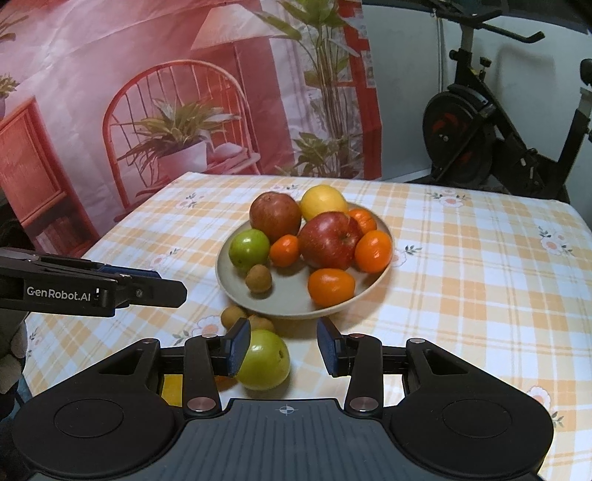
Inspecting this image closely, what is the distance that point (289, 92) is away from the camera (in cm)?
72.2

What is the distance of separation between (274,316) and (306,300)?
0.149ft

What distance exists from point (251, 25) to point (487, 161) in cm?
104.6

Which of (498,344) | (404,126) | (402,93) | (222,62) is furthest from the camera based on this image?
(404,126)

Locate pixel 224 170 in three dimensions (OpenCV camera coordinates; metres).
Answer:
(-0.173, -0.257, 0.759)

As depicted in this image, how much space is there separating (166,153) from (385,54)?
1.127 metres

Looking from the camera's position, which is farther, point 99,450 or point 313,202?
point 313,202

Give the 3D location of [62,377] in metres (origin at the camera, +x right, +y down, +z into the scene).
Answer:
(-0.278, 0.149, 0.236)

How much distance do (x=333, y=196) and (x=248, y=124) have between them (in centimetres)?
54.0

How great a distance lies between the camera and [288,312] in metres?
0.259

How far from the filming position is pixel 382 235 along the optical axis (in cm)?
24.7

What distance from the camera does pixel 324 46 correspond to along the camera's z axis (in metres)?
0.671

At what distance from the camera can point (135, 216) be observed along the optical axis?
53.5cm

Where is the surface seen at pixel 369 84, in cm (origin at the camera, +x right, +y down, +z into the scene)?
(30.5, -61.9, 80.5)

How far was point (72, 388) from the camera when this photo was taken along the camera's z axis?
5.1cm

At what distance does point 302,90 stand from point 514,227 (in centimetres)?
70.9

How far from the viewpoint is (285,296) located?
275 millimetres

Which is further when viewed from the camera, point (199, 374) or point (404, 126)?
point (404, 126)

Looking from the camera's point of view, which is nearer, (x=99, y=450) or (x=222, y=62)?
(x=99, y=450)

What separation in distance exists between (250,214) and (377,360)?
0.902ft

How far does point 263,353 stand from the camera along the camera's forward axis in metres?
0.188

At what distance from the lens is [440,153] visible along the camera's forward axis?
1.152 meters

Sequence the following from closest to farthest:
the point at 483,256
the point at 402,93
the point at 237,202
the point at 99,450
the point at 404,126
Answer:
1. the point at 99,450
2. the point at 483,256
3. the point at 237,202
4. the point at 402,93
5. the point at 404,126
